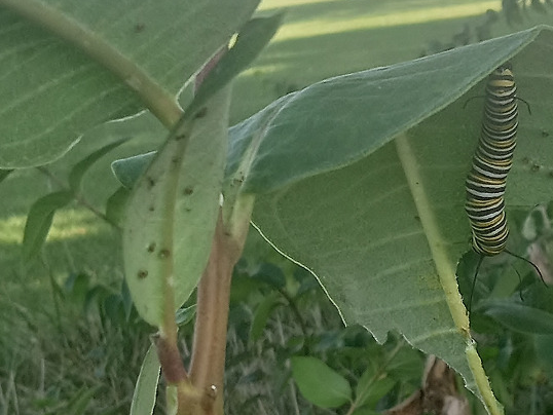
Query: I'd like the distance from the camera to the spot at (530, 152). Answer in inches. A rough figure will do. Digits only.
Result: 13
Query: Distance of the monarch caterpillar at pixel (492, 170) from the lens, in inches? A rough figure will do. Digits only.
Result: 13
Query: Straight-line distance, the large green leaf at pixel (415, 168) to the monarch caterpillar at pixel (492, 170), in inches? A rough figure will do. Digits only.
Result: 1
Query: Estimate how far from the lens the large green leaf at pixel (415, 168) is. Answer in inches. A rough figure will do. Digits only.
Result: 12
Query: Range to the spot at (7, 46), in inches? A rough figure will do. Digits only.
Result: 11
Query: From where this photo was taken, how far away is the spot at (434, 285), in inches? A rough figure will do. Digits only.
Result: 12
